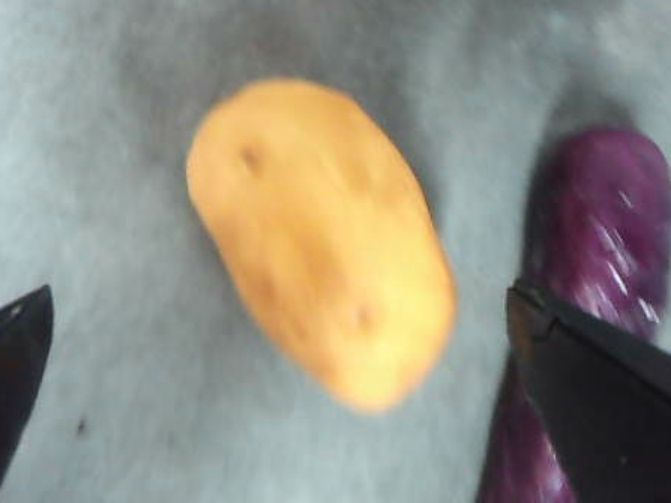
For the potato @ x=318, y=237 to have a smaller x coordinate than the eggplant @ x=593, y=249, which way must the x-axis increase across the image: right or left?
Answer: right
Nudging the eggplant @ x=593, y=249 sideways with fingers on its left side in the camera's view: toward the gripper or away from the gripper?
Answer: away from the gripper
